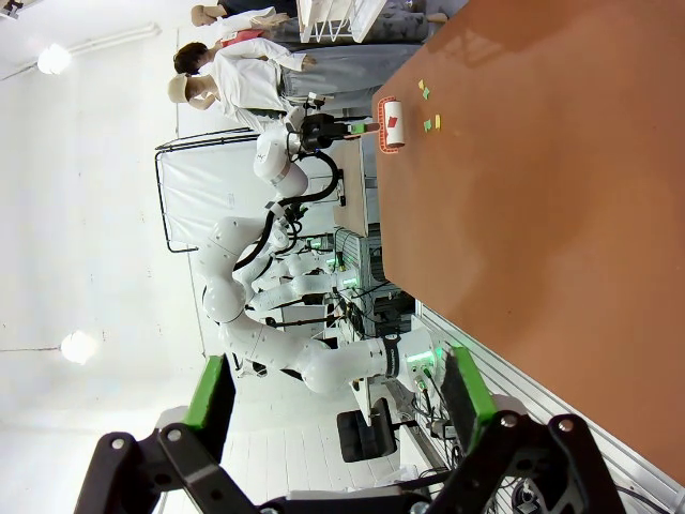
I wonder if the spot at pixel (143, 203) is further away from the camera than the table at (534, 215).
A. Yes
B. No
A.
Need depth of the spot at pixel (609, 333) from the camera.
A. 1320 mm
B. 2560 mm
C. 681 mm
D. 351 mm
D.
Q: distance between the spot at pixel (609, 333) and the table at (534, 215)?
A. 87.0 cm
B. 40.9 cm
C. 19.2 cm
C.
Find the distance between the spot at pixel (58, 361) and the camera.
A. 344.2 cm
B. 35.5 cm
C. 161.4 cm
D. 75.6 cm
A.
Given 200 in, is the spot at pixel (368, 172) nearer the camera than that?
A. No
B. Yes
B.
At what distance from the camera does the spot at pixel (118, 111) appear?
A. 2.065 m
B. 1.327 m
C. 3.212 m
C.
